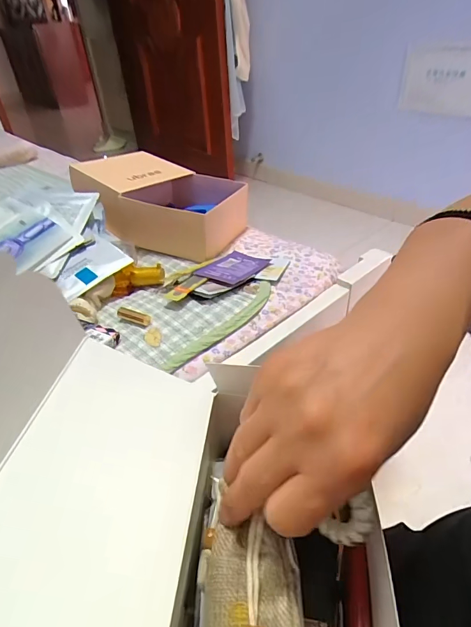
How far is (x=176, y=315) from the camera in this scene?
0.468 m

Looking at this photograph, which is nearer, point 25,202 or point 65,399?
point 65,399

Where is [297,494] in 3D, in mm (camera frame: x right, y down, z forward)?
(27, 78, 171)

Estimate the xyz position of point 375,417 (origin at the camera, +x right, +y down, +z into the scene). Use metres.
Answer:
(0.061, 0.046, 0.173)

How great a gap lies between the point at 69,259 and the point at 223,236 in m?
0.250

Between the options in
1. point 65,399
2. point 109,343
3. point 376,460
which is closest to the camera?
point 376,460

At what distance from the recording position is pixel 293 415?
0.174 meters

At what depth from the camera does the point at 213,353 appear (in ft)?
1.422

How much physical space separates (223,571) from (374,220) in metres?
1.796

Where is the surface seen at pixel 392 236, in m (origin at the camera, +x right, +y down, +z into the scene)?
(0.710, -0.349, 1.791)

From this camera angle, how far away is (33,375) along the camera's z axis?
8.73 inches

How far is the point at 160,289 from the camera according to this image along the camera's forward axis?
0.523 metres

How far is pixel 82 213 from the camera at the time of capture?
1.876 feet

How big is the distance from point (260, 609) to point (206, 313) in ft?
1.029

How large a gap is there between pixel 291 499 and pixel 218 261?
417 mm

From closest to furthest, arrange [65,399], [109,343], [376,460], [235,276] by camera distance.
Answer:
[376,460] → [65,399] → [109,343] → [235,276]

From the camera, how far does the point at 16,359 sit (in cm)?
21.1

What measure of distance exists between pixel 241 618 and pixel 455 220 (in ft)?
0.930

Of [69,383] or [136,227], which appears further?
[136,227]

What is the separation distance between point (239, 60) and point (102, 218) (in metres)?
1.585

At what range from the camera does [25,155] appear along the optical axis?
1.066 m

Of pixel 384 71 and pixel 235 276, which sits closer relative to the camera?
pixel 235 276

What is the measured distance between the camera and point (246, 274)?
20.38 inches
